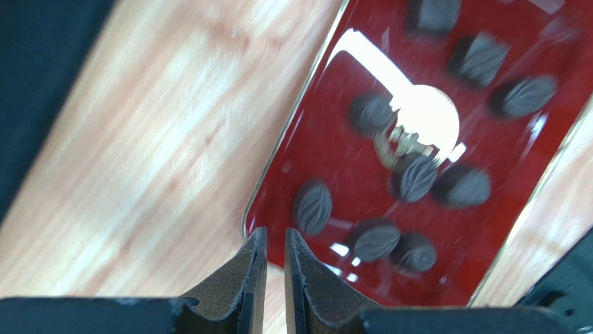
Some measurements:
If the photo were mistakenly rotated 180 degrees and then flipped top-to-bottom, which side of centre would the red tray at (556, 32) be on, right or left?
left
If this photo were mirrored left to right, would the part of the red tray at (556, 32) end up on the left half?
yes
